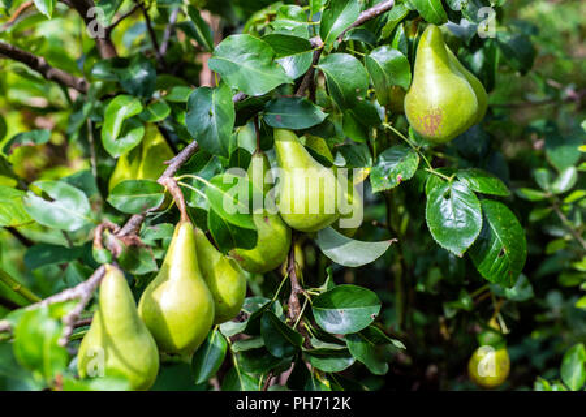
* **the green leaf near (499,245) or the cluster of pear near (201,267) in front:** The cluster of pear.
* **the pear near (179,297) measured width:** 2.0 inches.
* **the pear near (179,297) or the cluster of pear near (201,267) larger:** The cluster of pear.
